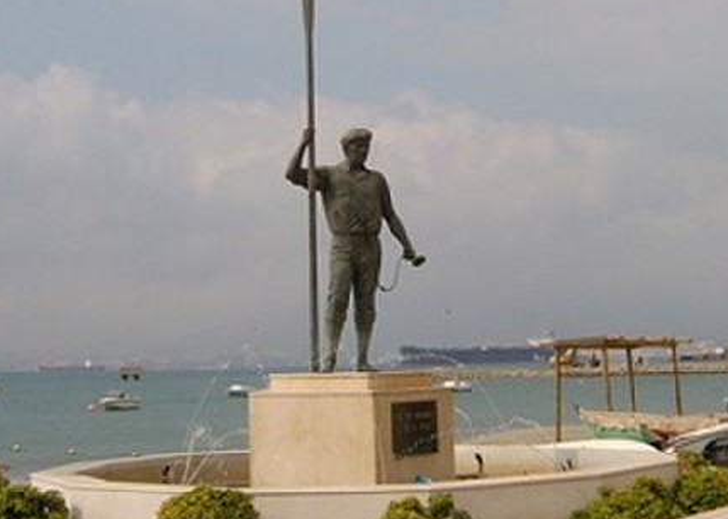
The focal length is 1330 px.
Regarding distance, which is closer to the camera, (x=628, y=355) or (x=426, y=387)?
(x=426, y=387)

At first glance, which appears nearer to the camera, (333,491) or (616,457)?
(333,491)

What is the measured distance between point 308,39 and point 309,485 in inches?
186

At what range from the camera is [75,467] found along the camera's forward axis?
46.8 feet

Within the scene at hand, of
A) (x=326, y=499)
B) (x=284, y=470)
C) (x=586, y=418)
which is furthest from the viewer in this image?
(x=586, y=418)

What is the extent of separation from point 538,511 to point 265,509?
7.82 ft

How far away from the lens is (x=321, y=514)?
1082 centimetres

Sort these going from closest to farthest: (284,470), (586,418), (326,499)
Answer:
(326,499)
(284,470)
(586,418)

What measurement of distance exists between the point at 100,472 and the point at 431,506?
196 inches

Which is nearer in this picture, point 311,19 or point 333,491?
point 333,491

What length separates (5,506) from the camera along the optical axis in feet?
38.5

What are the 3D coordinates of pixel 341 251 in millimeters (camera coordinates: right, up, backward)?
(-234, 81, -14148)

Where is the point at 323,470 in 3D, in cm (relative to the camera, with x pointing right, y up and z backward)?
(-39, -201, -1260)

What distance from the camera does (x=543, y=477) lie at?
11542 mm

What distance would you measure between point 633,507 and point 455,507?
1718mm

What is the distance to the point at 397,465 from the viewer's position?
498 inches

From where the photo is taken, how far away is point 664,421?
104 ft

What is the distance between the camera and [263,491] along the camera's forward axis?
10.9 m

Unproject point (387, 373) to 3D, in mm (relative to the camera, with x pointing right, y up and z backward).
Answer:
(233, -1124, -13000)

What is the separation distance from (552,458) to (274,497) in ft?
17.1

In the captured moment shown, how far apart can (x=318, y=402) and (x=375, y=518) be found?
2074 mm

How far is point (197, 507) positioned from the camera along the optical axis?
10492mm

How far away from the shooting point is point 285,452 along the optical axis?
12759 millimetres
